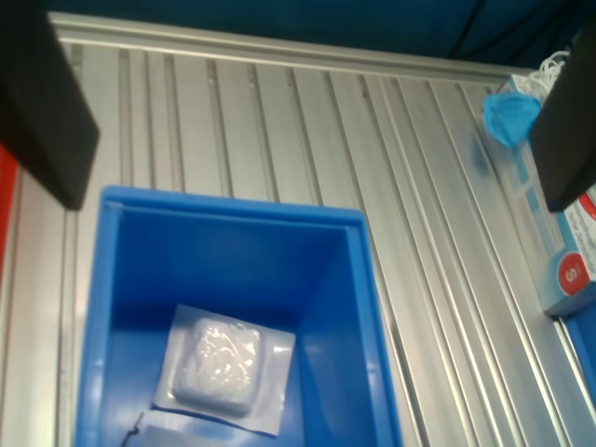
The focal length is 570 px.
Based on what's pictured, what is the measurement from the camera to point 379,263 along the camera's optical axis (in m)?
0.487

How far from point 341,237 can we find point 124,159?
0.711 ft

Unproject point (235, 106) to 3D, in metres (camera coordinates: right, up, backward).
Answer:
(-0.060, 0.104, -0.535)

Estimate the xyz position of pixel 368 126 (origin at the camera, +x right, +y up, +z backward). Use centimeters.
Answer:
(7.1, 9.2, -57.4)

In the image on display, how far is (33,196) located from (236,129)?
181 mm

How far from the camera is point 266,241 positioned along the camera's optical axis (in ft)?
1.125

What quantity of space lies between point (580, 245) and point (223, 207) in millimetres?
324

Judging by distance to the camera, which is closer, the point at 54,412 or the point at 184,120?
the point at 54,412

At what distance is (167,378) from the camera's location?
372 mm

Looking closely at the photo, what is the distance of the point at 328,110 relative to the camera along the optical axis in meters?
0.569

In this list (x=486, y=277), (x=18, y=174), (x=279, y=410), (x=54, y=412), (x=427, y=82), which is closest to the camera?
(x=54, y=412)

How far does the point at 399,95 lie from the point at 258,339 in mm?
345

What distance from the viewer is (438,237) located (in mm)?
523

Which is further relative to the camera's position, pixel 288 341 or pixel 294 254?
pixel 288 341

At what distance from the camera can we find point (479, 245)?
53.2 centimetres

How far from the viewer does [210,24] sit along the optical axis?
0.604 metres

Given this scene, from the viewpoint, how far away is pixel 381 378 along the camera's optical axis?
0.294 m

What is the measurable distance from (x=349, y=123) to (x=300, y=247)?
0.250 m

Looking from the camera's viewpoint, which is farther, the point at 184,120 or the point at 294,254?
the point at 184,120

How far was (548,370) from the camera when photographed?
479 millimetres

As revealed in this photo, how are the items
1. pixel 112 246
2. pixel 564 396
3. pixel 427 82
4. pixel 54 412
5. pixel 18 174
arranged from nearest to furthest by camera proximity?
pixel 112 246
pixel 54 412
pixel 18 174
pixel 564 396
pixel 427 82

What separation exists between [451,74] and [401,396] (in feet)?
1.290

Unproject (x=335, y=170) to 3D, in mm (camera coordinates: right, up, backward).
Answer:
(35, 44, -529)
